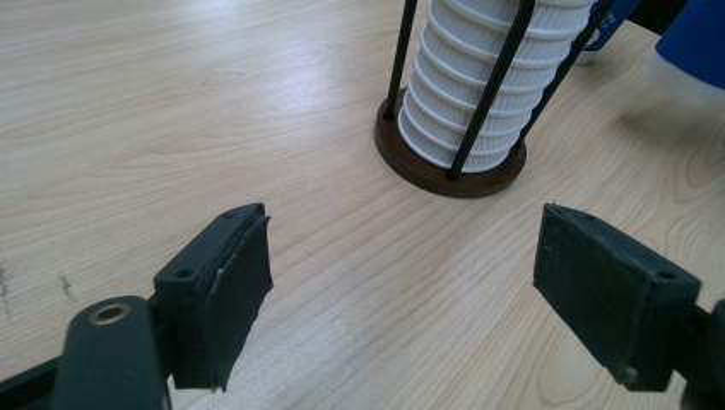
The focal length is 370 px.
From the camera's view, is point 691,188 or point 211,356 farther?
point 691,188

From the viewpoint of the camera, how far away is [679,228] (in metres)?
0.249

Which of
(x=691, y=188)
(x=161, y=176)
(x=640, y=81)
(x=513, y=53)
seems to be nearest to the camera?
(x=513, y=53)

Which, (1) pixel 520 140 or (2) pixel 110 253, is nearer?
(2) pixel 110 253

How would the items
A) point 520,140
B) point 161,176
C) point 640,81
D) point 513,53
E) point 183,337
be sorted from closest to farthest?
point 183,337 → point 513,53 → point 161,176 → point 520,140 → point 640,81

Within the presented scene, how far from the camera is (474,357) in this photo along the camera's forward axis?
17.4 centimetres

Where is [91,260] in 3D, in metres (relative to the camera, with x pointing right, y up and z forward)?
(-0.130, -0.026, 0.176)

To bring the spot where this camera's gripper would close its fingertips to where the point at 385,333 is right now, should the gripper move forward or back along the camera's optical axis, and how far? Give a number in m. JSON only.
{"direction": "forward", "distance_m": 0.061}

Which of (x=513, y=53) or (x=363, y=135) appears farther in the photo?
(x=363, y=135)

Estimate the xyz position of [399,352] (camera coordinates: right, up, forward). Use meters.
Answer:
(0.017, -0.068, 0.170)

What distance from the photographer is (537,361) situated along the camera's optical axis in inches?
6.98

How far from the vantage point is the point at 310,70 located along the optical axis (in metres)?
0.299

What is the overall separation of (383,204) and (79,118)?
0.198 m

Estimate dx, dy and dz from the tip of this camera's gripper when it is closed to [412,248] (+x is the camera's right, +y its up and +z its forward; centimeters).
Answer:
(1.8, -1.7, 9.4)

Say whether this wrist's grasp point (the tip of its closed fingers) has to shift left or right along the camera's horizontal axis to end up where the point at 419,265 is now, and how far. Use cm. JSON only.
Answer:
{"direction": "right", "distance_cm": 2.1}

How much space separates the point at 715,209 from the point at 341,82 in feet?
0.959

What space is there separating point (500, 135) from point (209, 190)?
6.68 inches

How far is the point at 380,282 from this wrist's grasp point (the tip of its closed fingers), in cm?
8.4

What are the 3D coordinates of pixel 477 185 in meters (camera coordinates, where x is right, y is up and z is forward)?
(0.072, 0.013, 0.231)

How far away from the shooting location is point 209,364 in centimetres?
6.8

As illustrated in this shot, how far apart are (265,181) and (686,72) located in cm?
29.7

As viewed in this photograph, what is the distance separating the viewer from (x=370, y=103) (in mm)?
284

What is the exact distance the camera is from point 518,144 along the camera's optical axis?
0.836 feet

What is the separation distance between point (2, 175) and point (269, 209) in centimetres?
14.2

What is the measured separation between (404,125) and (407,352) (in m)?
0.140

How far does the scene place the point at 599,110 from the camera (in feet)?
1.078

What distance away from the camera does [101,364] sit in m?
0.051
